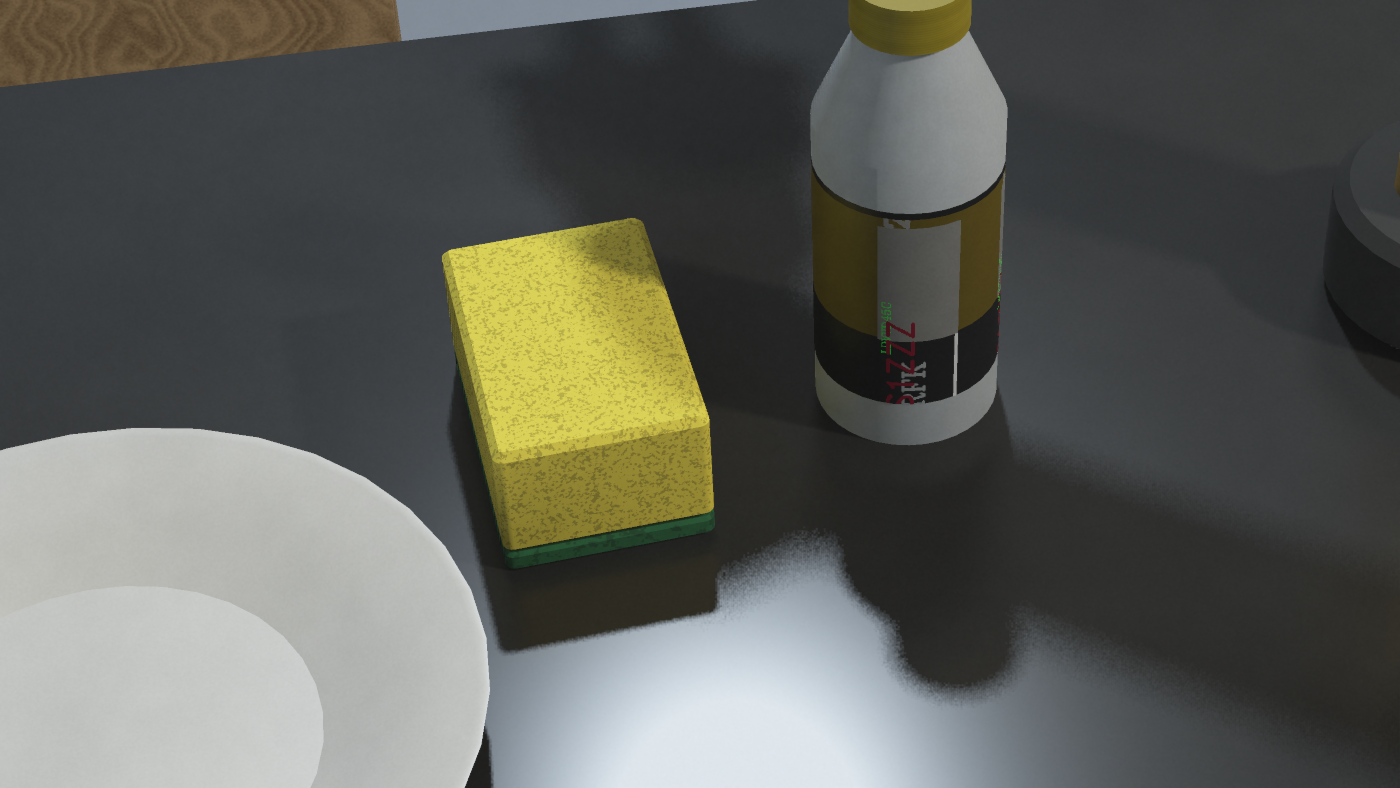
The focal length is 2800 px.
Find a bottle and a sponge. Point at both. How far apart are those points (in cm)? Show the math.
Bottle: pixel (907, 224), depth ≈ 69.8 cm
Sponge: pixel (579, 393), depth ≈ 71.0 cm
Gap in the image plane ≈ 9.2 cm
Depth gap = 71.0 - 69.8 = 1.2 cm
Total distance = sqrt(gap in the image plane^2 + depth gap^2) = sqrt(9.2^2 + 1.2^2) = 9.3 cm
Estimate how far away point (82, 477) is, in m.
0.731
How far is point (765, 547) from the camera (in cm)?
72.4
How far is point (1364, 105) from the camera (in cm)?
85.1
